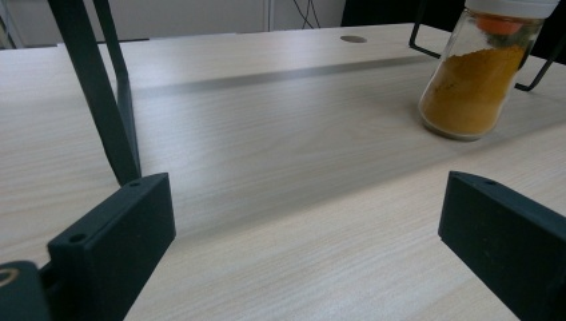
<question>Tell me: pixel column 285, row 207 or pixel column 493, row 165, which is nearer the camera?</question>
<answer>Pixel column 285, row 207.</answer>
<question>Tell me: pixel column 493, row 91 or pixel column 377, row 234, which is nearer the camera?</question>
<answer>Pixel column 377, row 234.</answer>
<question>Tell me: pixel column 431, row 286 or pixel column 321, row 228, which is nearer the camera?</question>
<answer>Pixel column 431, row 286.</answer>
<question>Please compute the straight-line distance between pixel column 493, row 165 and pixel column 431, row 286.</question>
<answer>Around 137 millimetres.</answer>
<question>Where along the depth axis is pixel column 199, row 228, counting from the camera?</question>
<answer>Around 158 millimetres.</answer>
<question>Any idea how far pixel column 377, row 234 is from pixel column 199, row 228?</question>
<answer>Around 98 millimetres.</answer>
<question>Straight-line distance, pixel column 493, row 91 to pixel column 285, row 207?</question>
<answer>Around 181 millimetres.</answer>
